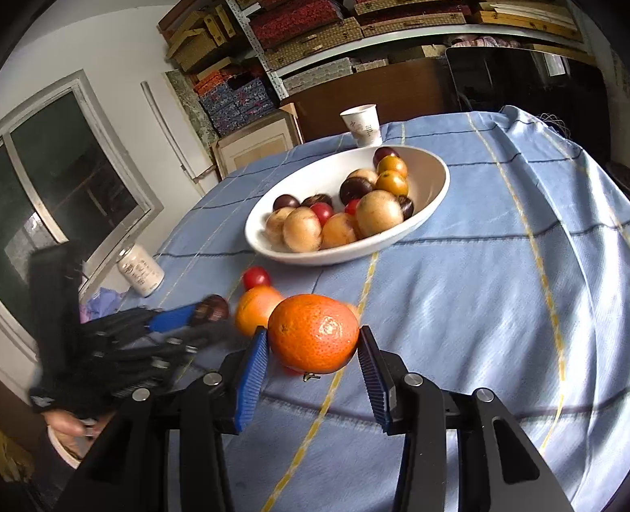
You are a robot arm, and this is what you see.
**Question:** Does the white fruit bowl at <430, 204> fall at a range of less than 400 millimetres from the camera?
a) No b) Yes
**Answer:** b)

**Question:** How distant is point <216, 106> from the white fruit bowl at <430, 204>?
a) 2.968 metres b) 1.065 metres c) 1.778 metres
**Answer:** c)

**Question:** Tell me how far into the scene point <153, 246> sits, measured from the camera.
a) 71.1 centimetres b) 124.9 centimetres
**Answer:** b)

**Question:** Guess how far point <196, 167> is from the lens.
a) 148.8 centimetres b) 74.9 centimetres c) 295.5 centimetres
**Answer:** a)

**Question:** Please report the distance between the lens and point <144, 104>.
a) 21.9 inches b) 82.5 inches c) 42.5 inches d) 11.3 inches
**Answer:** c)

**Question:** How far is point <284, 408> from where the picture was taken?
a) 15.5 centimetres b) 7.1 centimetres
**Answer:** a)

